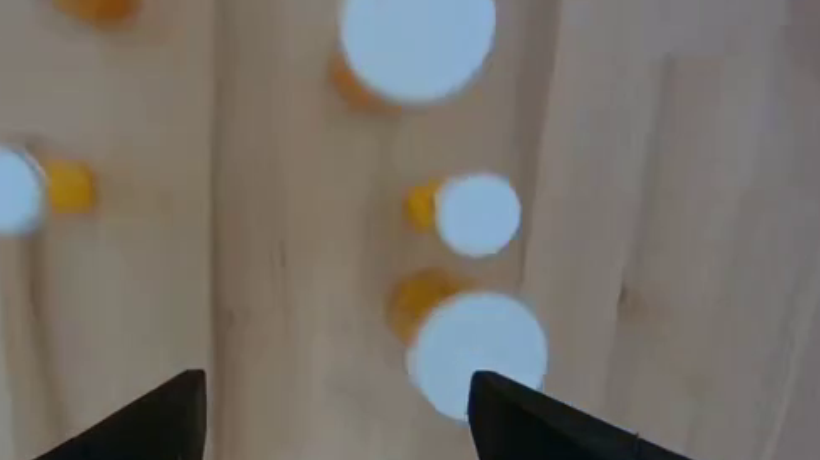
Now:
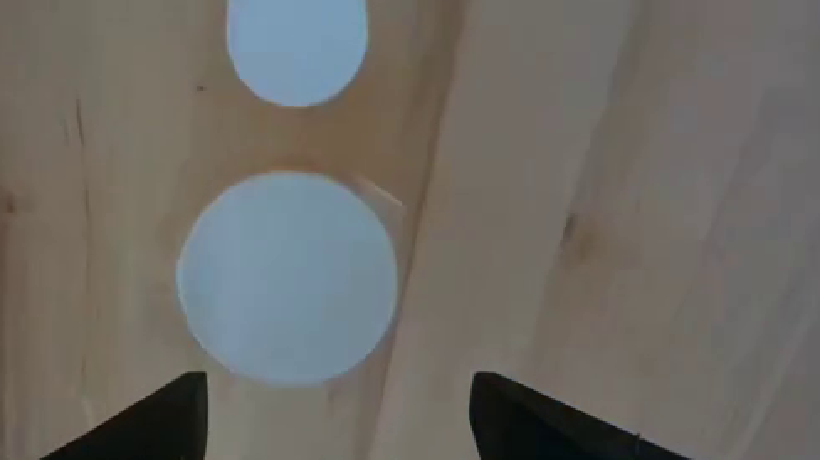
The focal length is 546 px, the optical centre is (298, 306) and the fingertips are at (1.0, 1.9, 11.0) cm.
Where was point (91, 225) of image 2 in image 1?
[291, 328]
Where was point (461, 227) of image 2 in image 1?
[547, 300]
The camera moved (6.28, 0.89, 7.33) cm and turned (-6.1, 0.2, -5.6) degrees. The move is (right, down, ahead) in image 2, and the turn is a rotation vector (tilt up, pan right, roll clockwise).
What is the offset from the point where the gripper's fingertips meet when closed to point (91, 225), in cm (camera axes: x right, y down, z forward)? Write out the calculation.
Same point in image 1: (291, 328)
Lens distortion: small
Without the rotation = (291, 328) rotated by (6.1, -0.2, 5.6) degrees = (290, 269)
Parallax in x = 290 - 91 = 199 px
Pixels from centre = 290 - 298 = -8 px
Depth = (focal length * move right - pixels from centre * move ahead) / parallax = (546 * 6.28 - (-8) * 7.33) / 199 = (3428.88 - (-58.64)) / 199 = 3487.52 / 199 = 17.5 cm
Right of the camera = (x - centre x) * depth / focal length = (91 - 298) * 17.5 / 546 = -6.6 cm
Down from the camera = (y - centre y) * depth / focal length = (225 - 306) * 17.5 / 546 = -2.6 cm
From the fingertips = (right, down, depth) - fingertips = (-6.6, -2.6, 17.5) - (1.0, 1.9, 11.0) = (-7.6, -4.5, 6.5) cm
Between the fingers? no
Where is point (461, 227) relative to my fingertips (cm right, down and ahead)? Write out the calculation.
Same point in image 1: (547, 300)
Lens distortion: small
Without the rotation = (547, 300) rotated by (6.1, -0.2, 5.6) degrees = (548, 266)
Parallax in x = 548 - 461 = 87 px
Pixels from centre = 548 - 298 = 250 px
Depth = (focal length * move right - pixels from centre * move ahead) / parallax = (546 * 6.28 - 250 * 7.33) / 87 = (3428.88 - 1832.5) / 87 = 1596.38 / 87 = 18.3 cm
Right of the camera = (x - centre x) * depth / focal length = (461 - 298) * 18.3 / 546 = 5.5 cm
Down from the camera = (y - centre y) * depth / focal length = (227 - 306) * 18.3 / 546 = -2.6 cm
From the fingertips = (right, down, depth) - fingertips = (5.5, -2.6, 18.3) - (1.0, 1.9, 11.0) = (4.5, -4.5, 7.3) cm
Between the fingers? no
